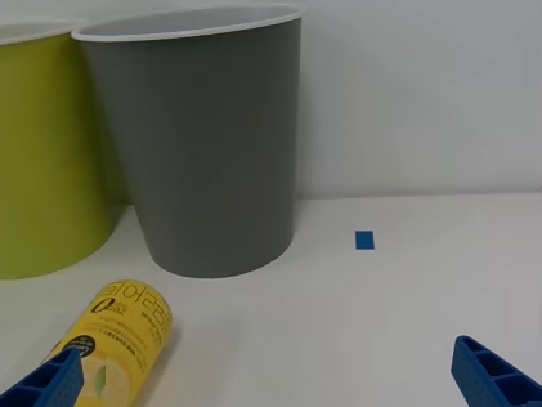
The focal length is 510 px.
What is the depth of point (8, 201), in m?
0.468
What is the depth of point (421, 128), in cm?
59.1
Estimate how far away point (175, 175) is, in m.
0.430
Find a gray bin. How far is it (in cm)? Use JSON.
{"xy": [205, 130], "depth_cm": 40.6}
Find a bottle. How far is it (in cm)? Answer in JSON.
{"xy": [119, 340], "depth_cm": 33.2}
